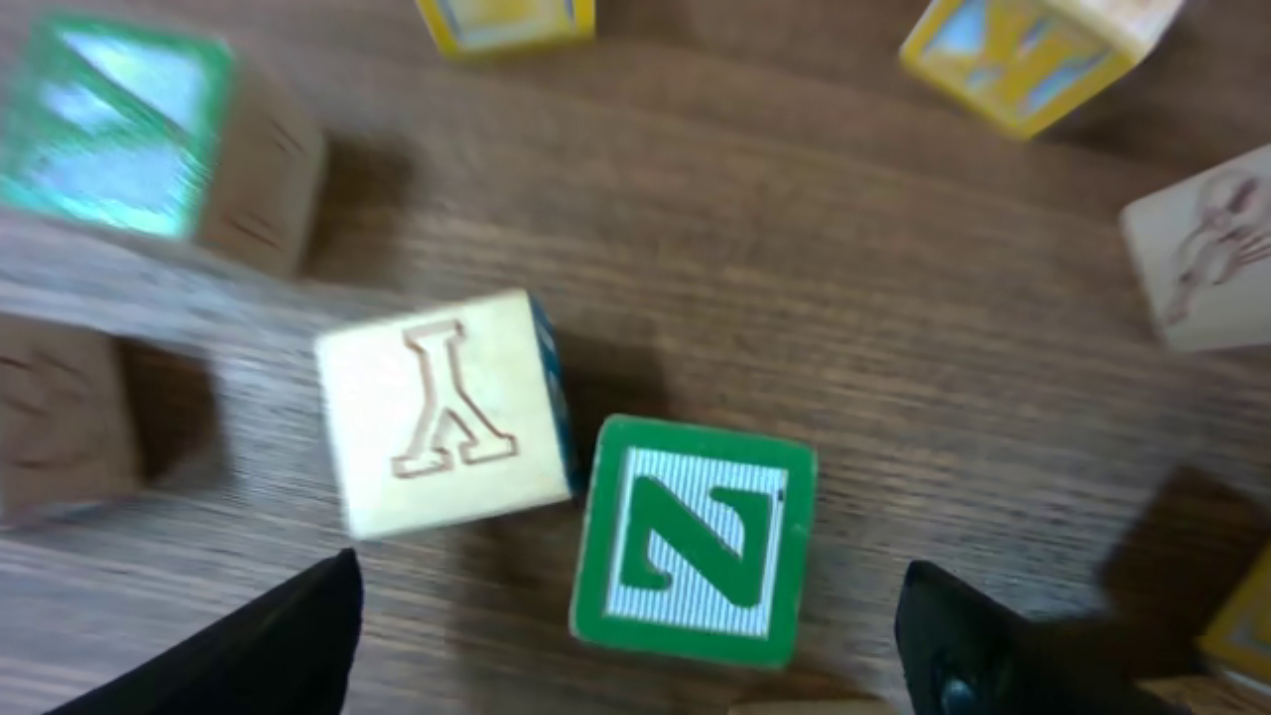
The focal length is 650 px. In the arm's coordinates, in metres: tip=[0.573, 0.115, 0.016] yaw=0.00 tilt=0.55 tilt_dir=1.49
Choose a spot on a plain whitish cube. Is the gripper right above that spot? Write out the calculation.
Plain whitish cube: at (447, 414)
Going straight down, the gripper lands at: (627, 592)
Error right in the picture ≈ -0.025 m
Error up in the picture ≈ 0.026 m
Picture right, in the arm's axes = (cos(yaw), sin(yaw)) = (cos(0.00), sin(0.00)) = (1.000, 0.000)
Picture up, in the arm's axes = (-sin(yaw), cos(yaw)) = (0.000, 1.000)
Move = error right * picture right + error up * picture up = -0.025 * (1.000, 0.000) + 0.026 * (0.000, 1.000) = (-0.025, 0.026) m
Target = tip + move = (0.573, 0.115) + (-0.025, 0.026) = (0.548, 0.141) m
Distance to move = sqrt((-0.025)^2 + 0.026^2) = 0.036 m
Lined up (within 0.02 m)? 0.036 >= 0.02, so no
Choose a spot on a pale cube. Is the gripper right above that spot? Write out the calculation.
Pale cube: at (1202, 227)
Going straight down, the gripper lands at: (627, 592)
Error right in the picture ≈ 0.096 m
Error up in the picture ≈ 0.058 m
Picture right, in the arm's axes = (cos(yaw), sin(yaw)) = (cos(0.00), sin(0.00)) = (1.000, 0.000)
Picture up, in the arm's axes = (-sin(yaw), cos(yaw)) = (0.000, 1.000)
Move = error right * picture right + error up * picture up = 0.096 * (1.000, 0.000) + 0.058 * (0.000, 1.000) = (0.096, 0.058) m
Target = tip + move = (0.573, 0.115) + (0.096, 0.058) = (0.669, 0.173) m
Distance to move = sqrt(0.096^2 + 0.058^2) = 0.112 m
Lined up (within 0.02 m)? 0.112 >= 0.02, so no
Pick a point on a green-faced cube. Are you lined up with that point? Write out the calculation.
Green-faced cube: at (130, 147)
Going straight down, the gripper lands at: (627, 592)
Error right in the picture ≈ -0.071 m
Error up in the picture ≈ 0.064 m
Picture right, in the arm's axes = (cos(yaw), sin(yaw)) = (cos(0.00), sin(0.00)) = (1.000, 0.000)
Picture up, in the arm's axes = (-sin(yaw), cos(yaw)) = (0.000, 1.000)
Move = error right * picture right + error up * picture up = -0.071 * (1.000, 0.000) + 0.064 * (0.000, 1.000) = (-0.071, 0.064) m
Target = tip + move = (0.573, 0.115) + (-0.071, 0.064) = (0.502, 0.179) m
Distance to move = sqrt((-0.071)^2 + 0.064^2) = 0.096 m
Lined up (within 0.02 m)? 0.096 >= 0.02, so no
